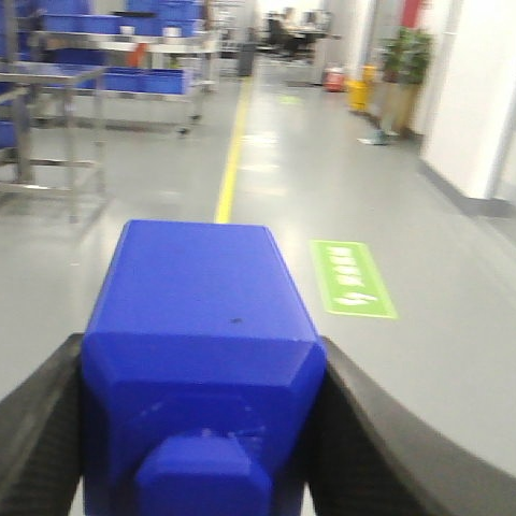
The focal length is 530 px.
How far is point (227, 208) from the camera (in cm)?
320.2
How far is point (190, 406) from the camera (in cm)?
9.5
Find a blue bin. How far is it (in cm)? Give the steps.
Pixel: (203, 357)
Edges: (82, 368), (325, 368)
Size in the image = 325 - 82 = 243 px
Real size ≈ 4.6 cm
Distance from the camera = focal length × real size / size in the image = 530 × 4.6 / 243 = 10.0 cm
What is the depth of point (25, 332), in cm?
192.3
